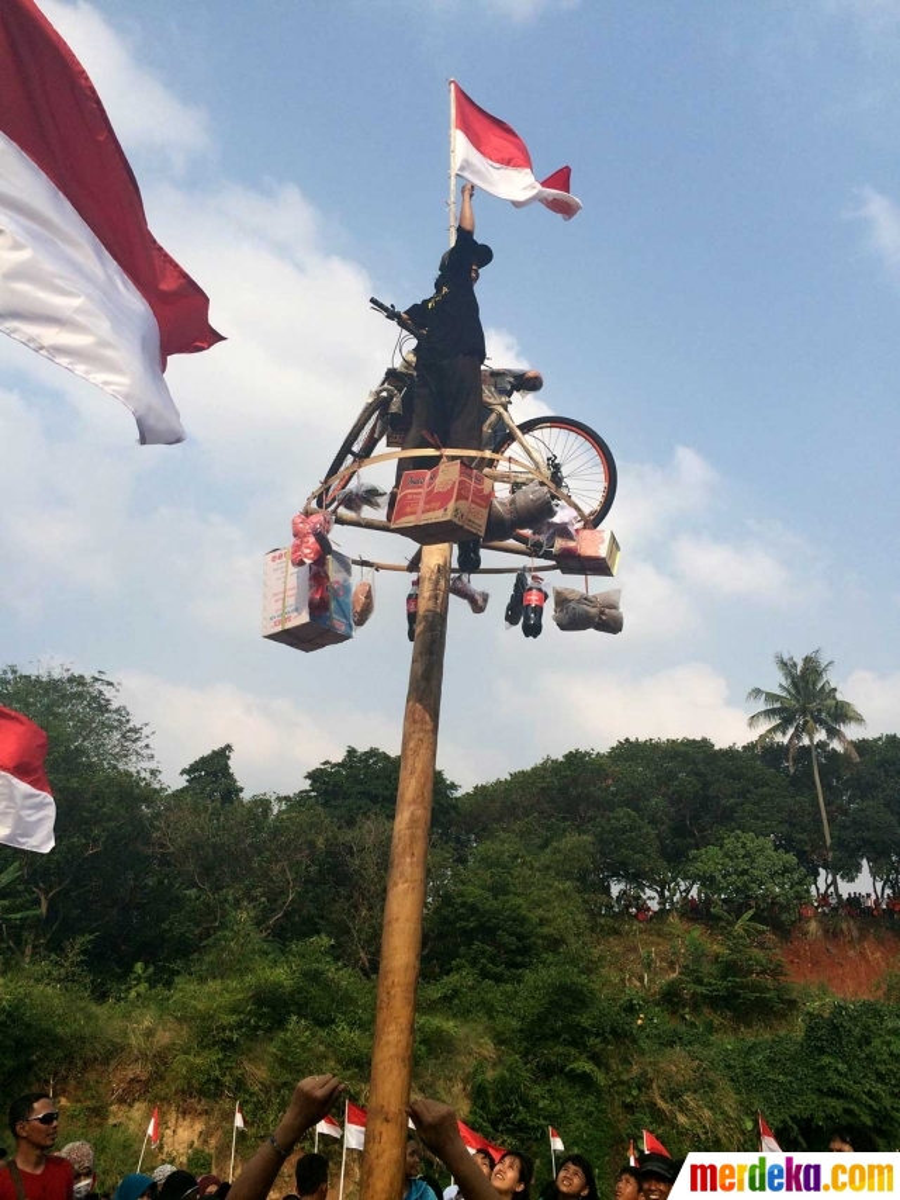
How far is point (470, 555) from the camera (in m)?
9.609
